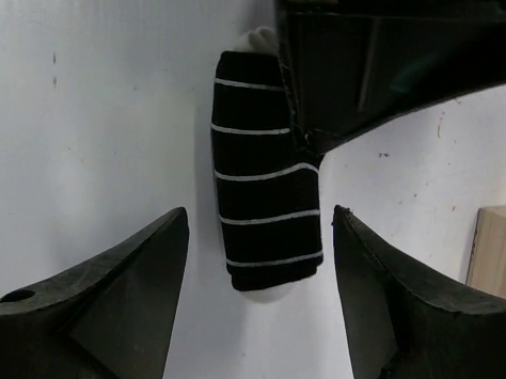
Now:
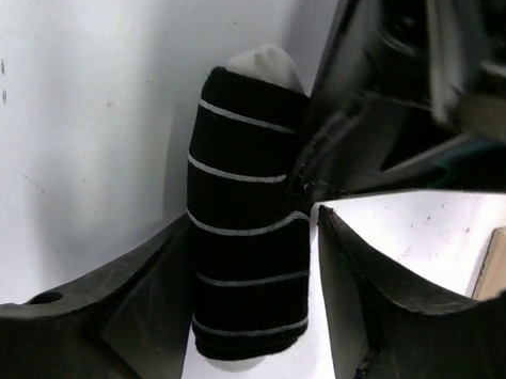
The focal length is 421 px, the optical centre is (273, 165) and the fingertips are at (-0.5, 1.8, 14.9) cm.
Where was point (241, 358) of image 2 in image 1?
[267, 286]
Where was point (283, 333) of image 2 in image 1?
[301, 262]
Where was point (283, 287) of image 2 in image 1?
[297, 223]
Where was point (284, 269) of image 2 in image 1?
[297, 208]
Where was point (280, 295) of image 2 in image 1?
[295, 230]
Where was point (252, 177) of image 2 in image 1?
[261, 131]
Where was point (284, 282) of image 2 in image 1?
[297, 218]
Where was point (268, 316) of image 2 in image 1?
[286, 248]
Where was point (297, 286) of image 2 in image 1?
[310, 221]
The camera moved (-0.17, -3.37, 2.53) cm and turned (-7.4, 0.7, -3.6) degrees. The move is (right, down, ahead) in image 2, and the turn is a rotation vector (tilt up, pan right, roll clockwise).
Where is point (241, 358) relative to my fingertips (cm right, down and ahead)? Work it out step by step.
Same point in image 1: (267, 286)
Lens distortion: small
Without the rotation = (267, 286) rotated by (7.4, -0.7, 3.6) degrees = (256, 228)
Parallax in y = 228 - 358 = -130 px
Pixels from centre = 228 - 165 = 63 px
Depth = (focal length * move down - pixels from centre * move ahead) / parallax = (421 * (-3.37) - 63 * 2.53) / (-130) = (-1418.77 - 159.39) / (-130) = -1578.16 / (-130) = 12.1 cm
Right of the camera = (x - centre x) * depth / focal length = (241 - 273) * 12.1 / 421 = -0.9 cm
Down from the camera = (y - centre y) * depth / focal length = (358 - 165) * 12.1 / 421 = 5.5 cm
From the fingertips = (right, down, depth) - fingertips = (-0.9, 5.5, 12.1) - (-0.5, 1.8, 14.9) = (-0.4, 3.7, -2.8) cm
Between the fingers? maybe
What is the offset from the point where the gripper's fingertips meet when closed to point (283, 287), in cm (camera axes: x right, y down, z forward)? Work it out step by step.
Same point in image 1: (297, 223)
Lens distortion: small
Without the rotation = (297, 223) rotated by (7.4, -0.7, 3.6) degrees = (290, 169)
Parallax in y = 169 - 287 = -118 px
Pixels from centre = 169 - 165 = 4 px
Depth = (focal length * move down - pixels from centre * move ahead) / parallax = (421 * (-3.37) - 4 * 2.53) / (-118) = (-1418.77 - 10.12) / (-118) = -1428.89 / (-118) = 12.1 cm
Right of the camera = (x - centre x) * depth / focal length = (283 - 273) * 12.1 / 421 = 0.3 cm
Down from the camera = (y - centre y) * depth / focal length = (287 - 165) * 12.1 / 421 = 3.5 cm
From the fingertips = (right, down, depth) - fingertips = (0.3, 3.5, 12.1) - (-0.5, 1.8, 14.9) = (0.8, 1.7, -2.8) cm
Between the fingers? maybe
